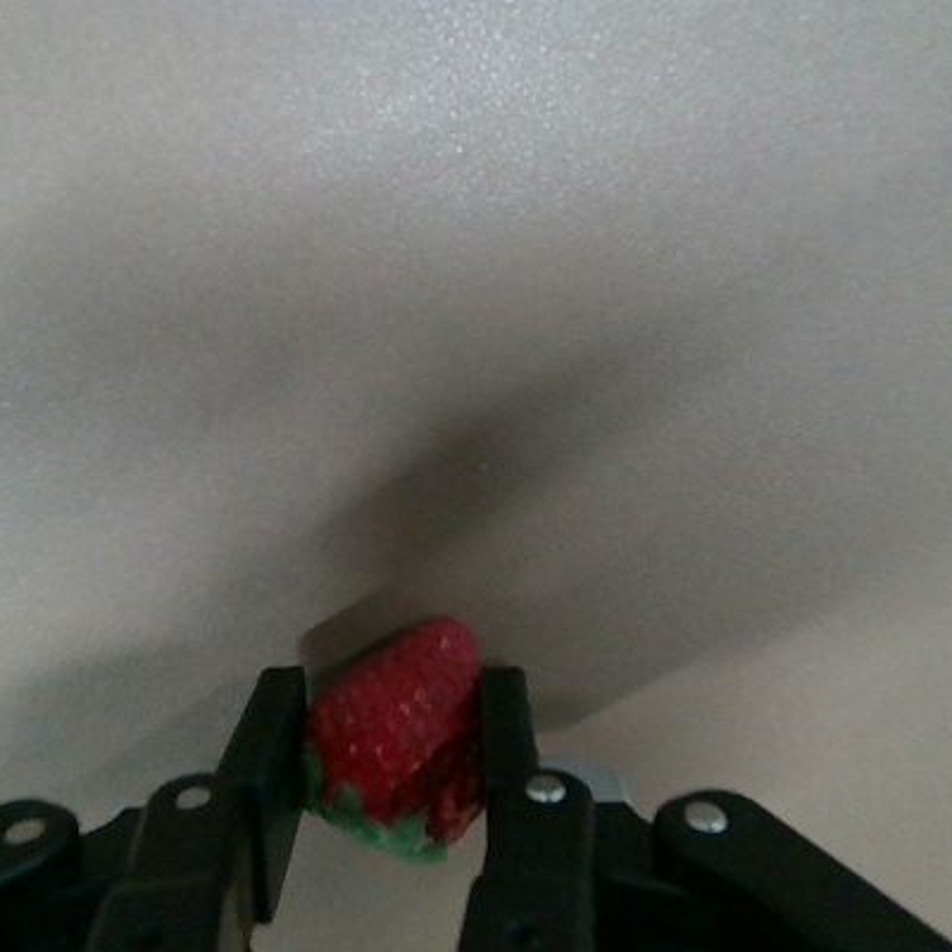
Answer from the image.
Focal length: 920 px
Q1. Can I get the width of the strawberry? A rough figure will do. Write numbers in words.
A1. three centimetres

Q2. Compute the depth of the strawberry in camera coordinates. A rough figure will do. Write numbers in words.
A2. fourteen centimetres

